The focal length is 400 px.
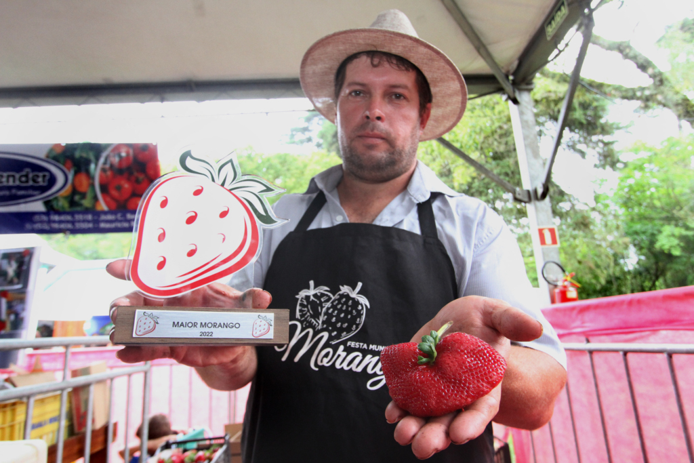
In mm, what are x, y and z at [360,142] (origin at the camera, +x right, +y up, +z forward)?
(43, 293, 1313)

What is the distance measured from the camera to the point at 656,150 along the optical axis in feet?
33.0

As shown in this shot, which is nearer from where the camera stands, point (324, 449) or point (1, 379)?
point (324, 449)

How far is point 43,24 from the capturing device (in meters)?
3.09

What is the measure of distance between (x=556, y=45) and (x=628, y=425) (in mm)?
3798

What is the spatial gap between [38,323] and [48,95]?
2369 millimetres

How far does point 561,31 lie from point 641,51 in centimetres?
758

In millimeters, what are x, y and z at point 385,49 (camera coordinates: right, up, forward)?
(142, 667, 1468)

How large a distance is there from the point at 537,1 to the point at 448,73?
9.89 feet

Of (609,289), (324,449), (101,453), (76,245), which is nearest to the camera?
(324,449)

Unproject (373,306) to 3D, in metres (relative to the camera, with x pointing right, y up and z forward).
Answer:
(0.07, -0.21, 1.13)

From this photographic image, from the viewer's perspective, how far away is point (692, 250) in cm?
952

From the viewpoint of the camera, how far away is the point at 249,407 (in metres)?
1.28

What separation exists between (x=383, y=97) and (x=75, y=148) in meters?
2.08

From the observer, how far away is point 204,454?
2514 mm

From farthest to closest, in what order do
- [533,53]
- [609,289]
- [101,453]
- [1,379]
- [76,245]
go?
[609,289] > [533,53] > [76,245] > [101,453] > [1,379]

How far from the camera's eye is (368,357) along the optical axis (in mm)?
1093

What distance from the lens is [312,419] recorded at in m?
1.10

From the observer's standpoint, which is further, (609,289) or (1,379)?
(609,289)

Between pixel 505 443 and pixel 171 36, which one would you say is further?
pixel 171 36

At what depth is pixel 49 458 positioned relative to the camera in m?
1.80

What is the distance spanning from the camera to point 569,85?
4371 millimetres

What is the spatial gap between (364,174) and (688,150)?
11708mm
